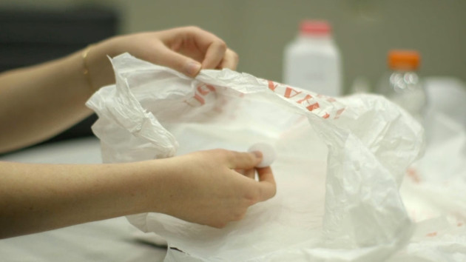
Depth reading at the orange bottle cap at column 404, row 60 in cm? No need to be exact. Answer in a sentence.
The distance from the camera to the orange bottle cap at column 404, row 60 is 105cm.
depth from camera for the spot at pixel column 227, row 56
(in cm) No need to be exact. Answer in a sentence.
The spot at pixel column 227, row 56 lies at roughly 77cm from the camera.
Please give distance of the orange bottle cap at column 404, row 60 from the gold bracelet at column 86, row 68. (in cm) No need to be exact. Answer in a sentence.
The Euclidean distance from the orange bottle cap at column 404, row 60 to the gold bracelet at column 86, row 68 measures 46cm.
I'd like to know the distance between the red bottle cap at column 315, row 27 and the white plastic bottle at column 313, row 60. (in cm) No need to be exact. Answer in a sentence.
The white plastic bottle at column 313, row 60 lies at a distance from the red bottle cap at column 315, row 27 of about 4cm.
The spot at pixel column 18, row 43 or the white plastic bottle at column 313, row 60, farther from camera? Answer in a sentence.
In this photo, of the spot at pixel column 18, row 43 and the white plastic bottle at column 313, row 60, the more distant one is the spot at pixel column 18, row 43.
Between the red bottle cap at column 315, row 27 and the gold bracelet, what's closest to the camera? Answer in a sentence.
Looking at the red bottle cap at column 315, row 27 and the gold bracelet, what sits nearer the lens is the gold bracelet.
